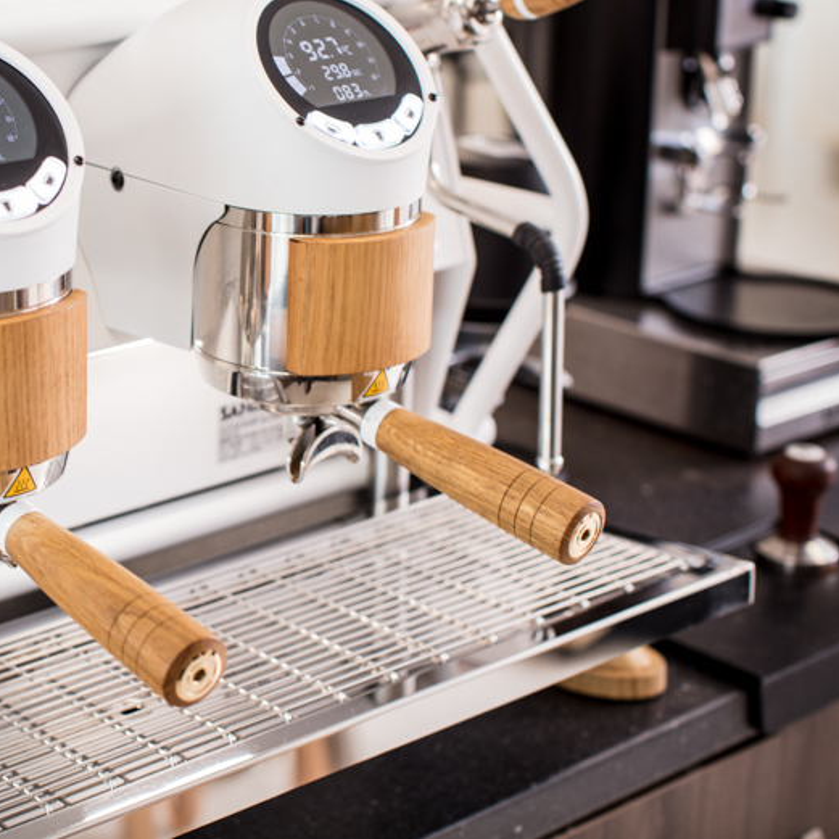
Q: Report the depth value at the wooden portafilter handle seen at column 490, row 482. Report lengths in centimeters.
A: Roughly 101.6 cm.
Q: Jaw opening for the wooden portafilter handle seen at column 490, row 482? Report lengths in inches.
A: I'd put it at 1.2 in.
